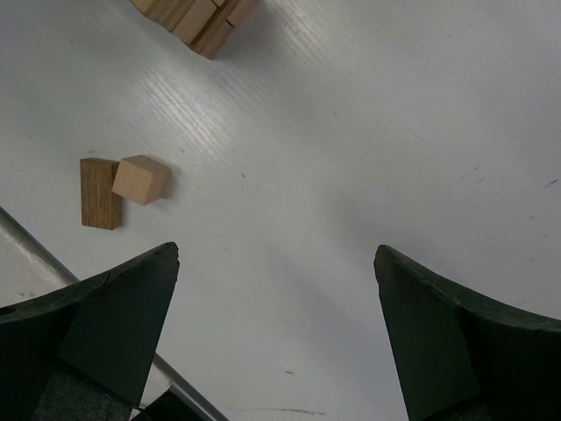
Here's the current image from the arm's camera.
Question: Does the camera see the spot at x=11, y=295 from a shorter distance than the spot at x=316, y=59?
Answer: no

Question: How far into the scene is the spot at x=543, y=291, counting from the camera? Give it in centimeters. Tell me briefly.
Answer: It's 28 centimeters away.

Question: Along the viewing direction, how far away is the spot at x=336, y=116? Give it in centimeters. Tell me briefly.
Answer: Maybe 27 centimeters.

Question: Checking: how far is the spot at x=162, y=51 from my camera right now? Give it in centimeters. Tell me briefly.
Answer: Roughly 27 centimeters from the viewpoint.

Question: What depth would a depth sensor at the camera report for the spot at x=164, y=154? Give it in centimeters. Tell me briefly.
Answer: That's 29 centimeters.

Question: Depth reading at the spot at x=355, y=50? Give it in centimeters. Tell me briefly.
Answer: The camera is 26 centimeters from the spot at x=355, y=50.

